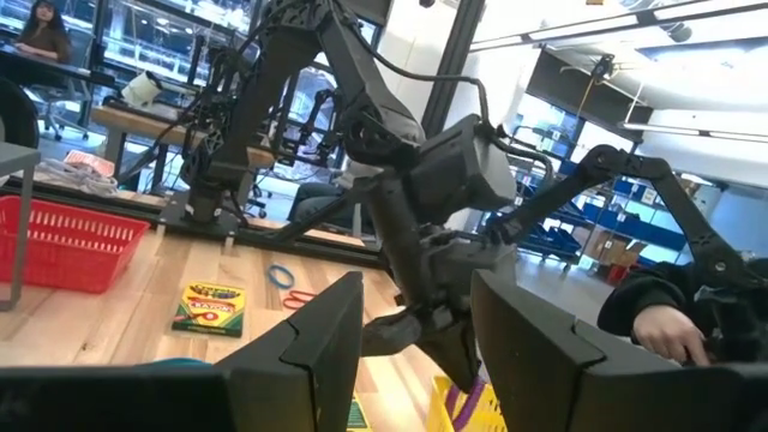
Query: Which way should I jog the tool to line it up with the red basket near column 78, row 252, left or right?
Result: Left.
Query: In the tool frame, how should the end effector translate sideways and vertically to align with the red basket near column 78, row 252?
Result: 33.0 cm left, then 11.2 cm down.
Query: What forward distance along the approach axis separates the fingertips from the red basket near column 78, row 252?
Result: 26.5 cm.
